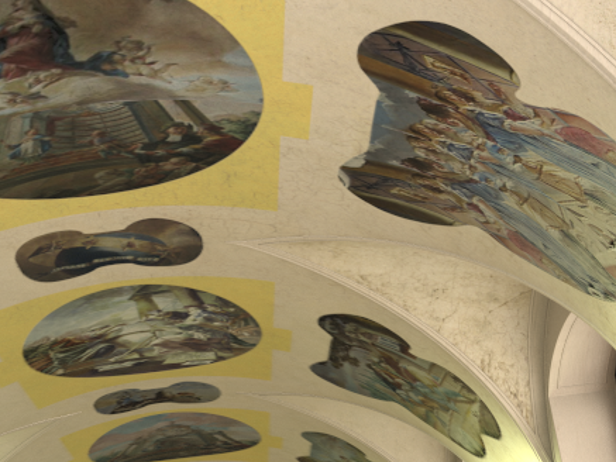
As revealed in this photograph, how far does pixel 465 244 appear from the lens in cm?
1413

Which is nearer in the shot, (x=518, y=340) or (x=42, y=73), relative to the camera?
(x=42, y=73)

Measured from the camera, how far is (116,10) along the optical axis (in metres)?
10.9

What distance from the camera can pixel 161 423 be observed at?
2547cm

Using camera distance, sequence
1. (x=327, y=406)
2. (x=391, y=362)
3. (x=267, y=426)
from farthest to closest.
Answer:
(x=267, y=426)
(x=327, y=406)
(x=391, y=362)

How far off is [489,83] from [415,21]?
922mm

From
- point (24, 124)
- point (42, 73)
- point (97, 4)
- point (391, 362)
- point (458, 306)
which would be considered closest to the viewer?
point (97, 4)

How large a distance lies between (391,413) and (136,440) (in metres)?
7.13

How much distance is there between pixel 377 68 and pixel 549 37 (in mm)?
1849

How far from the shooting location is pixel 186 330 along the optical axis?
1967 cm

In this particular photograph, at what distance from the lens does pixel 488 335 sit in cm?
1730

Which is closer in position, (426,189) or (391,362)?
(426,189)

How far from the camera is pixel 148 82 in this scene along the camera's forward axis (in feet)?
39.8

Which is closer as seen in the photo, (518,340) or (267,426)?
(518,340)

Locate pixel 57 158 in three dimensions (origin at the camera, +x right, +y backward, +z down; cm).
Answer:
(-271, -1343, -79)

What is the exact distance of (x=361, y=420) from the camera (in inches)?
949

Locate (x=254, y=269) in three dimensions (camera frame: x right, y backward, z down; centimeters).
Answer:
(-73, -1698, 53)

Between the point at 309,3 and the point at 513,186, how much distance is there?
299 centimetres

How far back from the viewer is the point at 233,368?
2177cm

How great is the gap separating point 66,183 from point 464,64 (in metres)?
5.16

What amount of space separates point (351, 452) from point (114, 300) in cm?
931

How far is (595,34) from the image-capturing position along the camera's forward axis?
9947 mm

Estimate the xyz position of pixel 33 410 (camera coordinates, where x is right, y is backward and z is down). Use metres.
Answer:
(-4.90, -21.84, 3.20)
